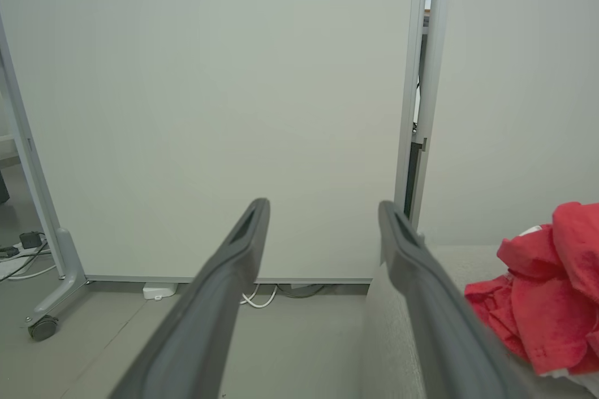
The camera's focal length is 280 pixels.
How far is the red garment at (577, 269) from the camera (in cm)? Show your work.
Physical size ~ 14.2 cm
Opposite edges: (577, 203), (577, 373)
Size in pixels = 373 - 203 = 170 px
Distance = focal length * physical size / size in pixels = 280 * 14.2 / 170 = 23.4 cm
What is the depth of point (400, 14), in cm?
58.7
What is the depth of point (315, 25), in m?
0.597
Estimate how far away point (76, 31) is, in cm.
60.4
